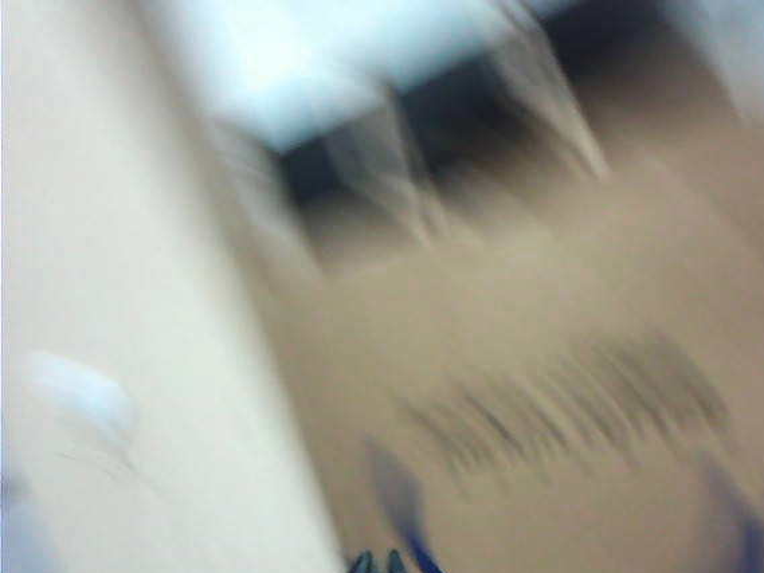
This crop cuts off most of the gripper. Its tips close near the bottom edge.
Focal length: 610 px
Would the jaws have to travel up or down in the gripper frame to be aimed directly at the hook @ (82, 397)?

Down.

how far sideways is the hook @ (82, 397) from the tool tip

Left 19.6 cm.

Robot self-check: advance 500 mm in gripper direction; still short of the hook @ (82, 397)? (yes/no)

No.

